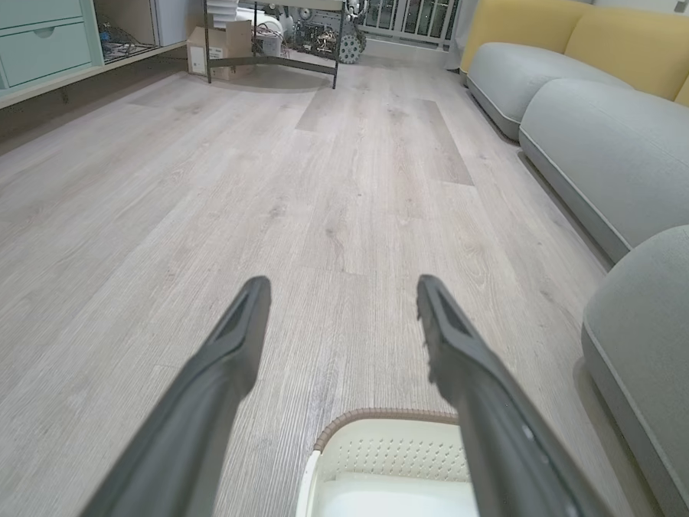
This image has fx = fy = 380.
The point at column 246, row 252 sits 0.91m from the camera.
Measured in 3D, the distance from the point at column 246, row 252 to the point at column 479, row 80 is 2.16m.
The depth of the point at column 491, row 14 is 2.53m.
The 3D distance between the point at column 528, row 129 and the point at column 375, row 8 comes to 2.71m.
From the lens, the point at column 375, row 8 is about 3.50m away.
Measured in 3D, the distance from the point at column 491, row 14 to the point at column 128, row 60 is 2.37m.
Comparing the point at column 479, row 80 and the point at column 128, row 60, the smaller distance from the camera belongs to the point at column 128, row 60.
